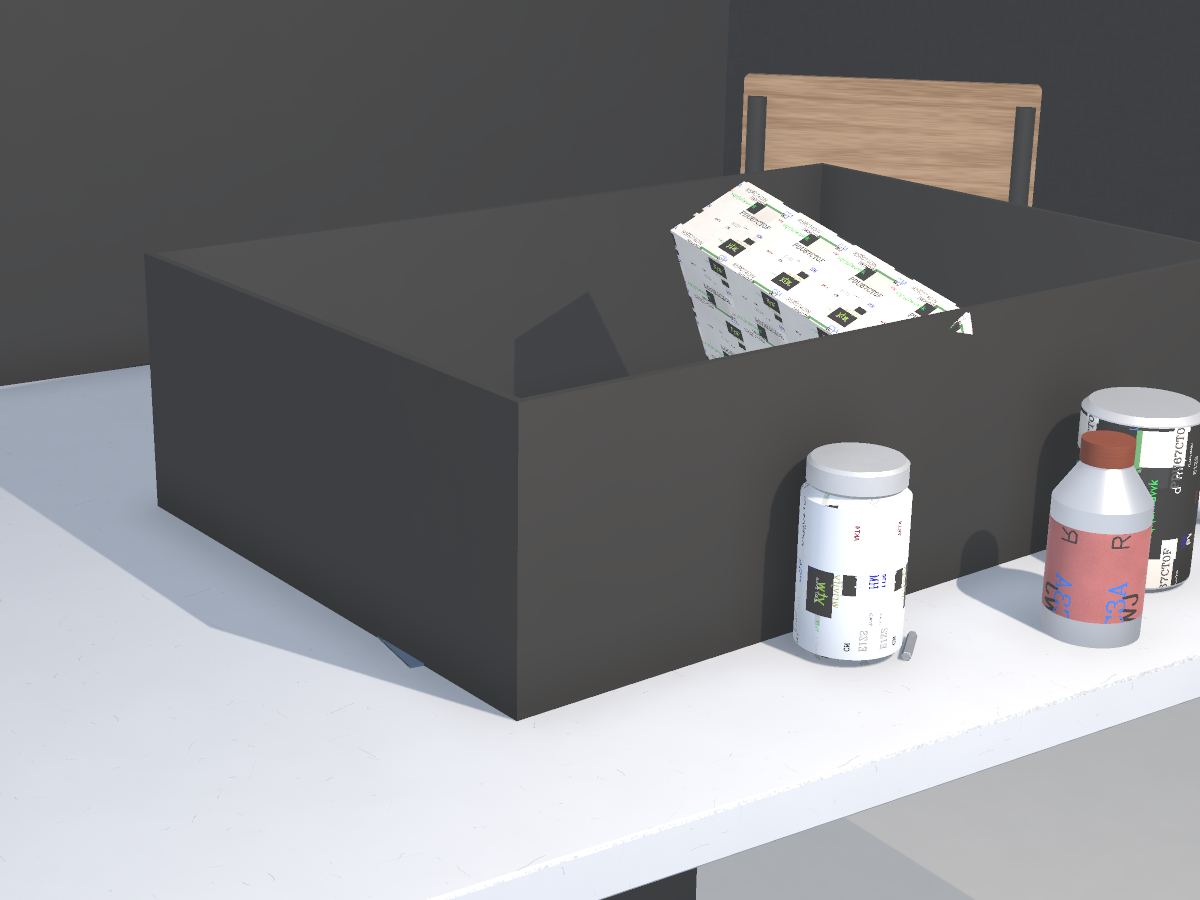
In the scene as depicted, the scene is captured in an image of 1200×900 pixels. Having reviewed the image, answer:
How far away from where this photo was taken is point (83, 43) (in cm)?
153.2

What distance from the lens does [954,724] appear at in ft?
3.358

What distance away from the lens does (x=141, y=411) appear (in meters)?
1.512

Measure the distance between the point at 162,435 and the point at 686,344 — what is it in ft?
1.493

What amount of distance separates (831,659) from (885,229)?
22.46 inches

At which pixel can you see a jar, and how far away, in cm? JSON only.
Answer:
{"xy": [852, 553], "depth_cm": 106.4}

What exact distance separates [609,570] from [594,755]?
3.98 inches

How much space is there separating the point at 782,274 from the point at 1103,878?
1.417 meters

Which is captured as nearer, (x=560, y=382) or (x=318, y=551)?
(x=318, y=551)

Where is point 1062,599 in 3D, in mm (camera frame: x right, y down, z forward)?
(260, 84, 1121)

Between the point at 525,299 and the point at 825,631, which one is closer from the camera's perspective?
the point at 825,631

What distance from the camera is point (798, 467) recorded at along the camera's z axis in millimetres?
1102

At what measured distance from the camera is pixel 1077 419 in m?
1.252

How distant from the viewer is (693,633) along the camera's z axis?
108.3cm

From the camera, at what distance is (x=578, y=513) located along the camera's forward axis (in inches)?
39.67

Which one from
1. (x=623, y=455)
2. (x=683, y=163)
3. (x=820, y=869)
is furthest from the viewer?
(x=820, y=869)

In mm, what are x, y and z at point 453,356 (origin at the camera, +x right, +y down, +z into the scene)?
(-105, -67, 1428)

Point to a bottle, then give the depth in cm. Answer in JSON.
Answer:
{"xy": [1098, 547], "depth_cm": 110.1}

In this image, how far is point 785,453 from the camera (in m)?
1.092
